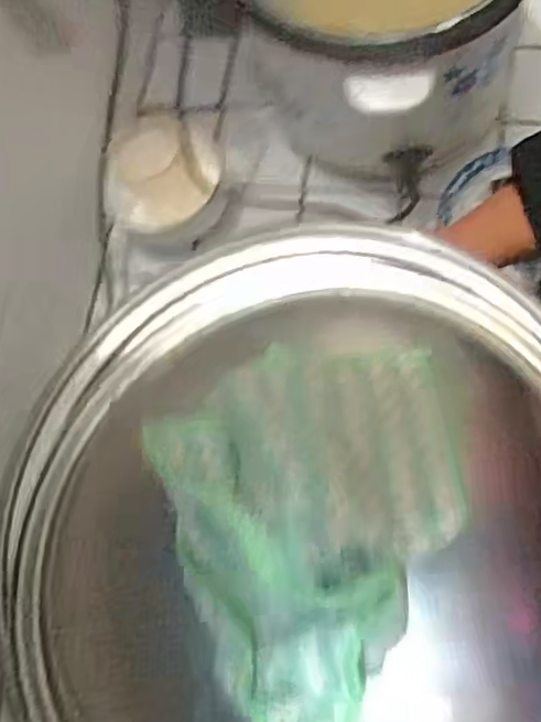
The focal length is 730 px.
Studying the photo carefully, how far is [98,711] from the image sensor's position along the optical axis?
0.412 meters

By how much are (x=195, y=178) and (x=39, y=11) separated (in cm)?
17.8

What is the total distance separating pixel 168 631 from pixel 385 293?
8.80 inches

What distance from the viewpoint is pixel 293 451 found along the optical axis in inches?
13.02

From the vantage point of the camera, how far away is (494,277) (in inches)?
17.14

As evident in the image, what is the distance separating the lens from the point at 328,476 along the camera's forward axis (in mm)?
323

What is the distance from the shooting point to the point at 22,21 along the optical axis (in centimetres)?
59.1

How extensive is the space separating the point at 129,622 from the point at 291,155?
0.496m

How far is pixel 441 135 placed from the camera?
0.660m

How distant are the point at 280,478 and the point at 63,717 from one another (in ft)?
0.598

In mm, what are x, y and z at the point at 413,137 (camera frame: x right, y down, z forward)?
(135, -211, 658)

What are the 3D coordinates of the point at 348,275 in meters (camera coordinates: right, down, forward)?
(0.051, -0.056, 0.465)

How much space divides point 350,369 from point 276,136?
47.2 cm

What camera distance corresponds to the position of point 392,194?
2.379ft

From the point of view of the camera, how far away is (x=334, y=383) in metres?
0.368

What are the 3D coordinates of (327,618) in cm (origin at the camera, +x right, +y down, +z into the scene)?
(2.5, 9.8, 29.9)

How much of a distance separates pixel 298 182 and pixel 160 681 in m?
0.492

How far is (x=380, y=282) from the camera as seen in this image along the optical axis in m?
0.460
